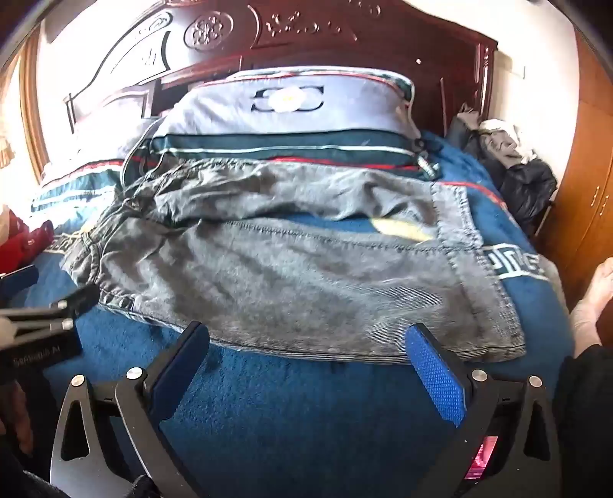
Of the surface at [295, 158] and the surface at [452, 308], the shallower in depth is the surface at [452, 308].
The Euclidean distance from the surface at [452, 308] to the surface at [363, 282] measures 9.2 cm.
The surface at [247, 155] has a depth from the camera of 45.9 cm.
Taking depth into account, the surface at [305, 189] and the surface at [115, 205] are 36.9 cm apart.
